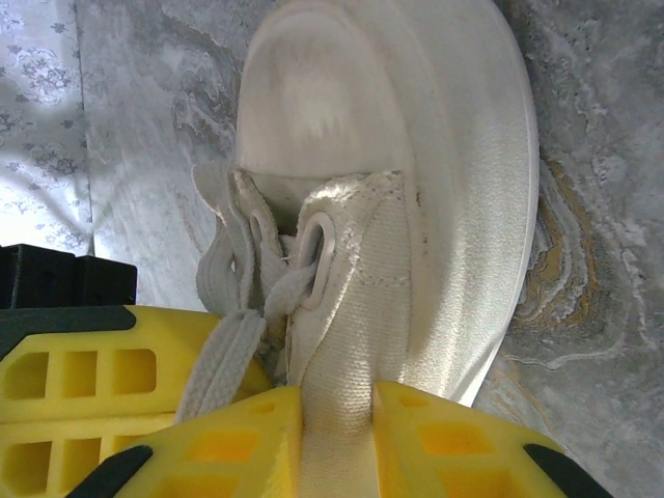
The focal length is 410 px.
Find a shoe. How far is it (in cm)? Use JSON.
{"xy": [371, 201], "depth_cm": 8.3}
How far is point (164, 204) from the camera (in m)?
0.327
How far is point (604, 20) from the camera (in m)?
0.088
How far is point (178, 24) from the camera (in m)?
0.254
